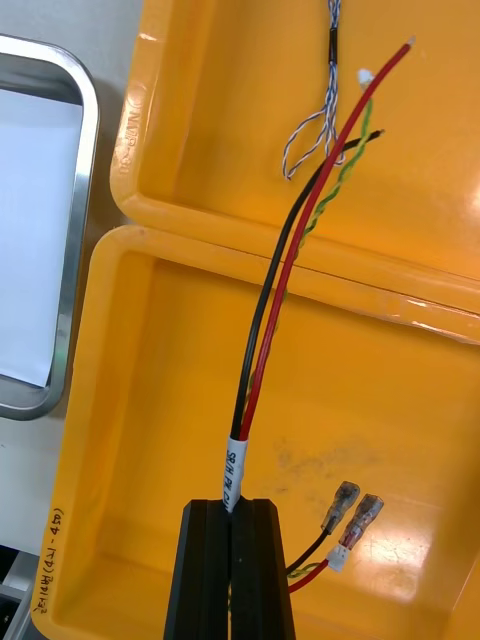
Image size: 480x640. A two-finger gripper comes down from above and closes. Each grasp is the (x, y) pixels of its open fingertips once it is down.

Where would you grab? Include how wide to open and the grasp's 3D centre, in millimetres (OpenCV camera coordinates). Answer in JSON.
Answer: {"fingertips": [[359, 66], [396, 95]], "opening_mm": 27, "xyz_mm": [84, -136, 223]}

